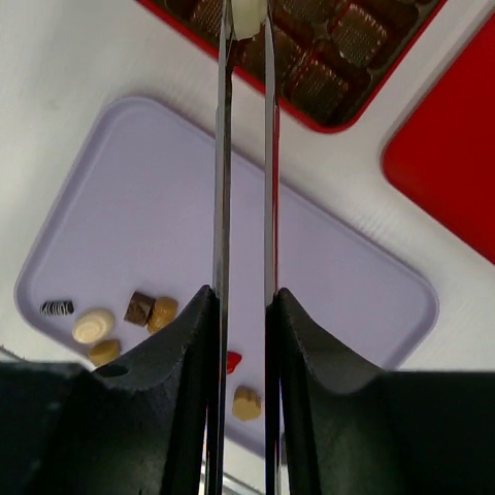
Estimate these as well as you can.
The gripper must shift which way to line up with the lilac tray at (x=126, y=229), left or right?
Answer: left
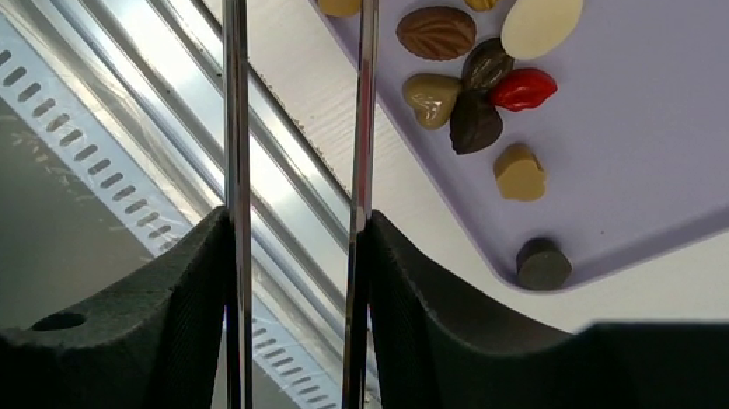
The gripper must shift which way to line up with the dark chocolate at (x=475, y=123), left or right?
Answer: right
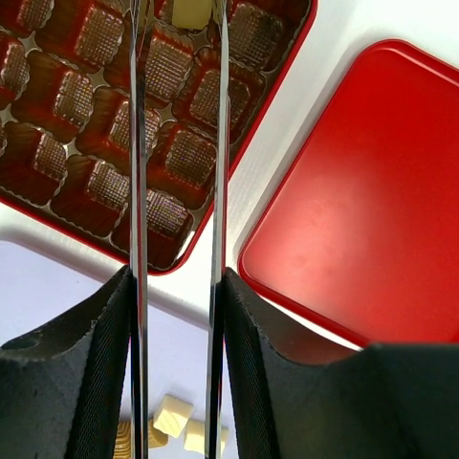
The gripper must shift which way to line up with the lid, left or right?
Answer: right
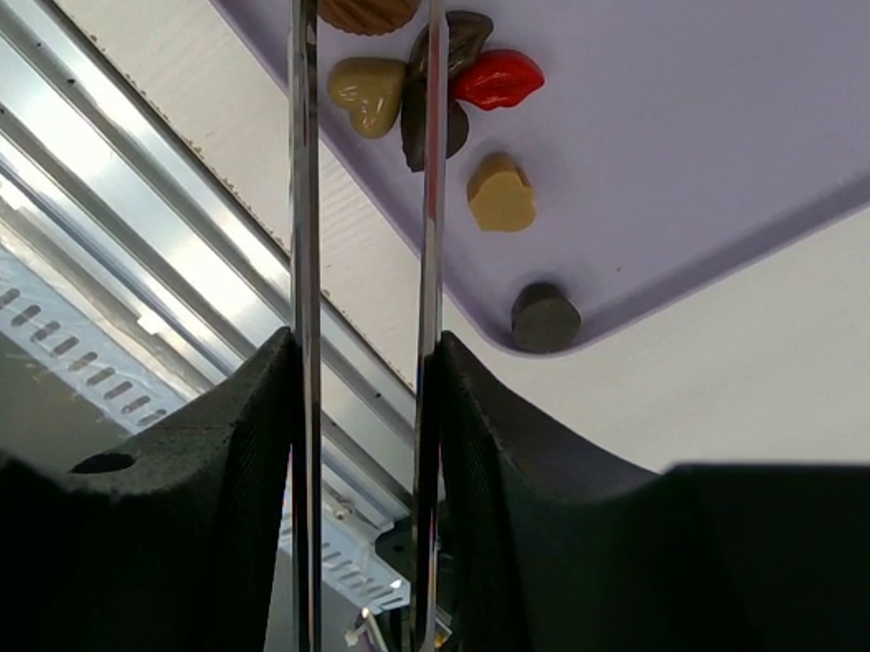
The gripper must shift which way to line up with the lilac tray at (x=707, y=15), left or right?
Answer: right
